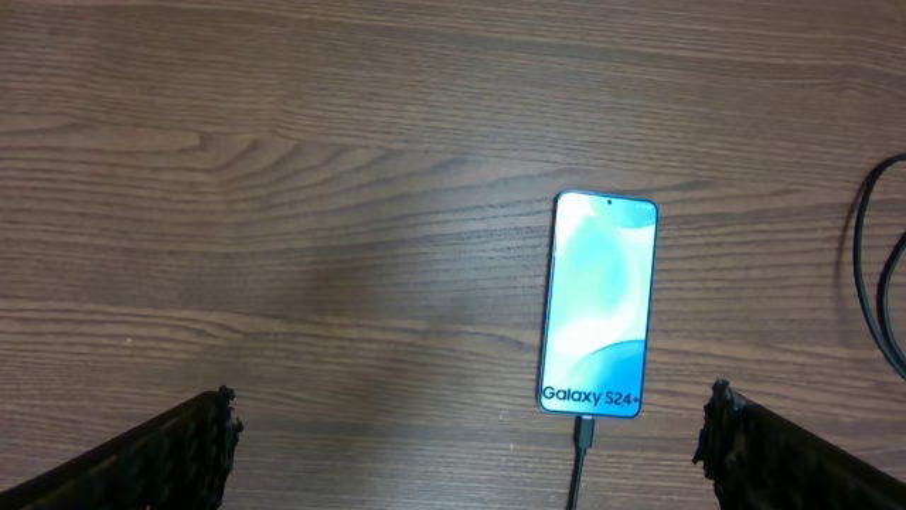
(1) Sideways move to line up with the charger at pixel (x=579, y=442), please. I need it in millimetres. No need to be exact. Use signs: + is right.
Solution: 89
(2) i need the depth for the charger at pixel (x=579, y=442)
I need it in millimetres. No need to be exact.
Solution: 325
